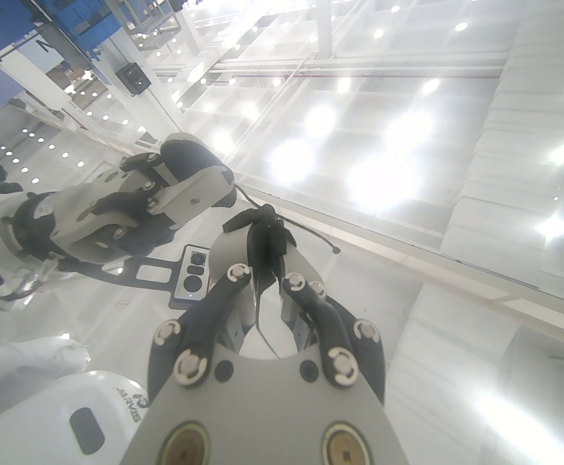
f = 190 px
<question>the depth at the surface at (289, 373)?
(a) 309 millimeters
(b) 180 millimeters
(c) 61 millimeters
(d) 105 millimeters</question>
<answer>c</answer>
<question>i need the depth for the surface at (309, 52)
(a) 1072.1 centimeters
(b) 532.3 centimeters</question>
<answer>b</answer>
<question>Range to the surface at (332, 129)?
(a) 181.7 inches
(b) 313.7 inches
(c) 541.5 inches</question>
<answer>a</answer>
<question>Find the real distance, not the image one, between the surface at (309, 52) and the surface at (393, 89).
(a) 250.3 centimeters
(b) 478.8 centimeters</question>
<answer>a</answer>
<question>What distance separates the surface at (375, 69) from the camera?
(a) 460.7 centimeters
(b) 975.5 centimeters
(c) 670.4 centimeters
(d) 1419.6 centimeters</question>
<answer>a</answer>
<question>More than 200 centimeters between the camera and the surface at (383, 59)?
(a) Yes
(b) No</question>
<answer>a</answer>
